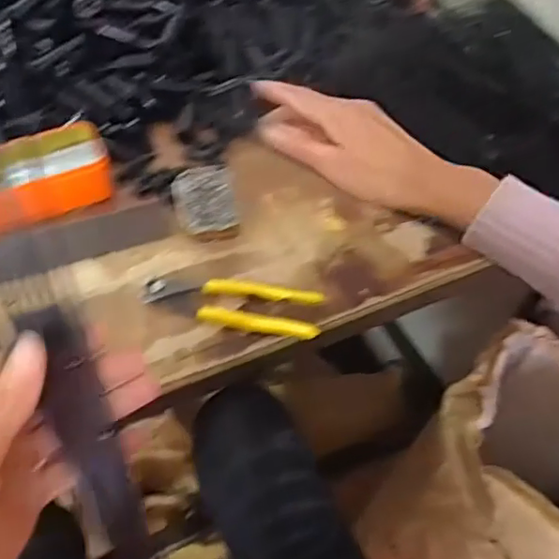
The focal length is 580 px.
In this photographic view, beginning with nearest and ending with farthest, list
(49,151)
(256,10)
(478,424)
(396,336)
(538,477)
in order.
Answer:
(49,151)
(478,424)
(256,10)
(538,477)
(396,336)

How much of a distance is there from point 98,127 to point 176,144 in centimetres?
8.9

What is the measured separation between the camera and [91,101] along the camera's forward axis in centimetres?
64.2

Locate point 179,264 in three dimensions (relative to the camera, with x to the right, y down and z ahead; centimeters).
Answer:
(-9.9, -1.5, 56.6)

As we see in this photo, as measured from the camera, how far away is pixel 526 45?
655 mm

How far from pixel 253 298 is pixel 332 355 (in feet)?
2.627

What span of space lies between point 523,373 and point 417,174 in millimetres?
502

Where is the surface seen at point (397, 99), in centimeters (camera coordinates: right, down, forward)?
(13.2, -20.3, 67.5)

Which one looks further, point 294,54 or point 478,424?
point 294,54

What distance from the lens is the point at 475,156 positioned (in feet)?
1.989

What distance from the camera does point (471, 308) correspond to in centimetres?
100.5

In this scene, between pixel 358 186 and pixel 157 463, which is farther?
pixel 157 463

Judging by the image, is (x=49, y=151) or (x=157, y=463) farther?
(x=157, y=463)

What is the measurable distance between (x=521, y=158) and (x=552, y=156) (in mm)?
29

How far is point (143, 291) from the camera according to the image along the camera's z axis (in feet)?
1.756

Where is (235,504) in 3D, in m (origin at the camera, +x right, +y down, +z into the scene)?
(-0.039, 0.198, 0.499)

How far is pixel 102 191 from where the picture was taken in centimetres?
58.2

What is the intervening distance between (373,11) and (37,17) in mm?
437

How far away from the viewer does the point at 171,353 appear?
1.657ft

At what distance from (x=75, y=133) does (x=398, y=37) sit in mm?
416

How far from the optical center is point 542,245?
0.391m

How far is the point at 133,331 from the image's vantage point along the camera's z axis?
20.11 inches

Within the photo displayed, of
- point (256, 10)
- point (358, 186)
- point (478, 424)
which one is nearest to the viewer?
point (358, 186)
